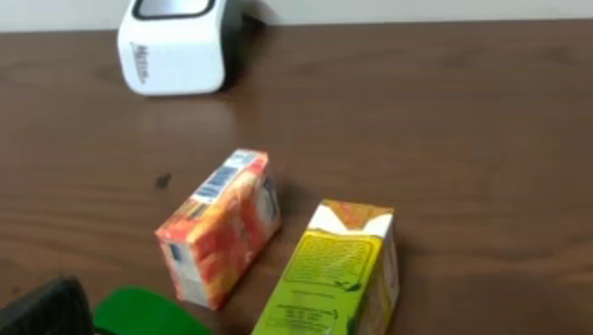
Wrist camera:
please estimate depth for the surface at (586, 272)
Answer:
approximately 0.301 m
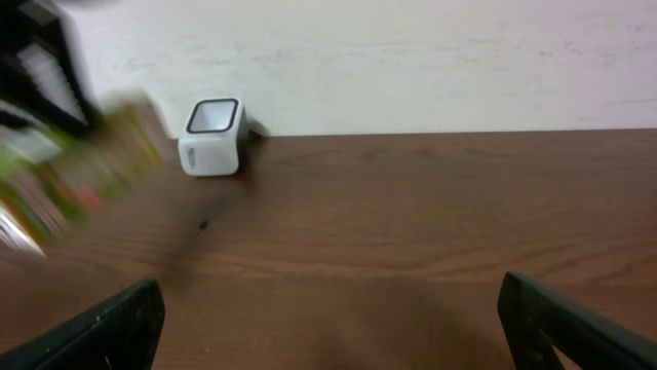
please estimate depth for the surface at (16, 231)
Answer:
approximately 0.209 m
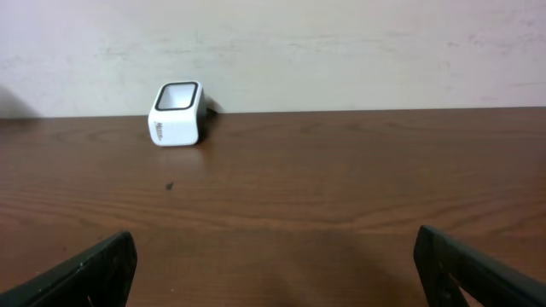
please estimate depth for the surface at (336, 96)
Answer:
approximately 0.589 m
